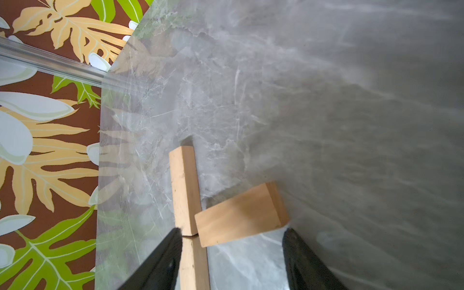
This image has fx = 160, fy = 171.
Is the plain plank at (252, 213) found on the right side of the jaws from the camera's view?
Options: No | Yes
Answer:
Yes
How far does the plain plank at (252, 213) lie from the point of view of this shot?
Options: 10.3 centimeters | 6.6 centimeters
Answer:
10.3 centimeters
